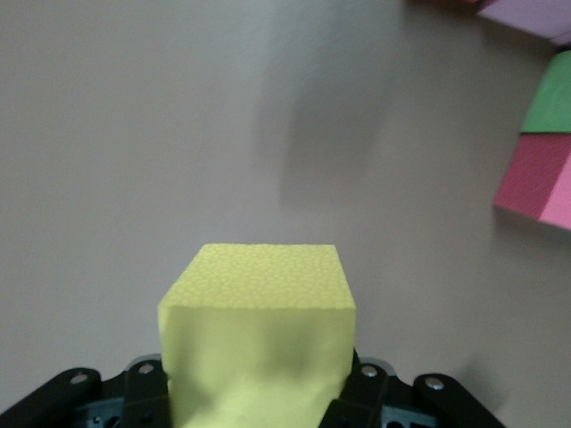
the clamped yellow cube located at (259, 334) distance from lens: 105mm
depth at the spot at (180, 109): 276mm
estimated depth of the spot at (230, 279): 123mm
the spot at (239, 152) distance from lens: 283mm
